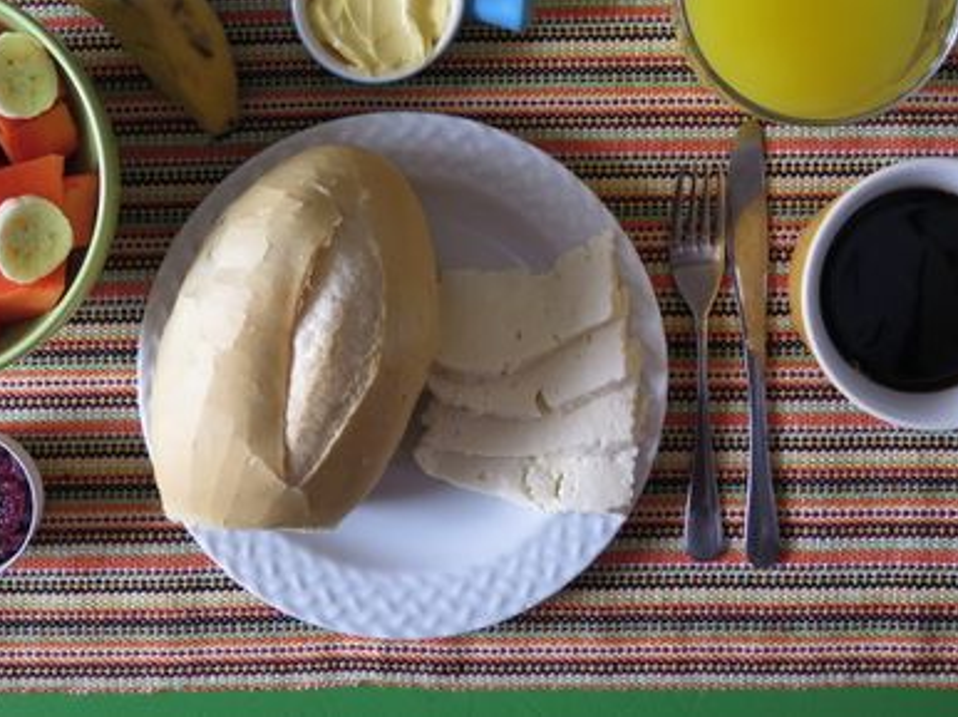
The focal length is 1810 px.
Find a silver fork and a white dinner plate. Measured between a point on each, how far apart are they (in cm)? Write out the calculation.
Silver fork: pixel (698, 296), depth ≈ 67.5 cm
White dinner plate: pixel (408, 509), depth ≈ 67.6 cm
Difference in the image plane ≈ 13.4 cm
Depth difference = 67.6 - 67.5 = 0.1 cm
Straight-line distance = √(difference in the image plane² + depth difference²) = √(13.4² + 0.1²) = 13.4 cm
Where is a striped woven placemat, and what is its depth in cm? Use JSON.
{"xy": [569, 95], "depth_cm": 68.5}
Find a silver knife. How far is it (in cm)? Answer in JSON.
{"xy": [753, 328], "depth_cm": 67.5}
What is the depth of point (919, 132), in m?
0.682
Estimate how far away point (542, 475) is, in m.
0.658
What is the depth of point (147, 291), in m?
0.688
